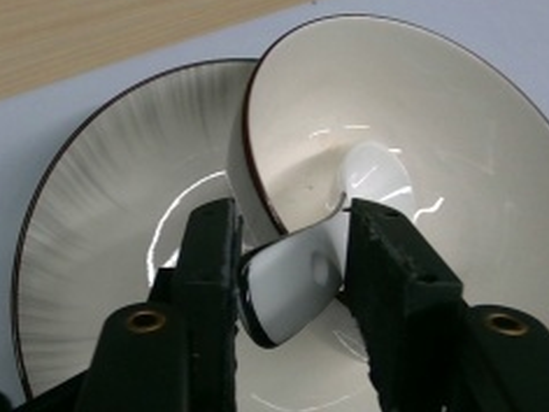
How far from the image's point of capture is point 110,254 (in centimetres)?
16.7

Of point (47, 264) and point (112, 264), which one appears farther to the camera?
point (112, 264)

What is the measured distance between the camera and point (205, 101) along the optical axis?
0.645 ft

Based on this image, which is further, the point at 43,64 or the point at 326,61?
the point at 43,64

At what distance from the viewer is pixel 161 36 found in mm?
262

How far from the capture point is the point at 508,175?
18.2 centimetres

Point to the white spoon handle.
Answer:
(289,292)

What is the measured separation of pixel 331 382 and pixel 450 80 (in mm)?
115

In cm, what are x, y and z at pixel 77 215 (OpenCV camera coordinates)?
(-6.3, 0.3, 15.9)

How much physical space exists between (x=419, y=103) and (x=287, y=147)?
0.056 m

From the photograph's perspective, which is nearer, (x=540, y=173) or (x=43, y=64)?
(x=540, y=173)

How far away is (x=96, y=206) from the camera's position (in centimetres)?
16.6

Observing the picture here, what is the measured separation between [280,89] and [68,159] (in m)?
0.070

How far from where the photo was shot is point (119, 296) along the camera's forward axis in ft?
0.537

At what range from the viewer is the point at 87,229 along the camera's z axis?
0.162 m

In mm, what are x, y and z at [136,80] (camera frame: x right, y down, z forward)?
(-62, -56, 222)

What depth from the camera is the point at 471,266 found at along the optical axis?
0.599ft

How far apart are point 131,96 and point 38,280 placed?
0.070 m
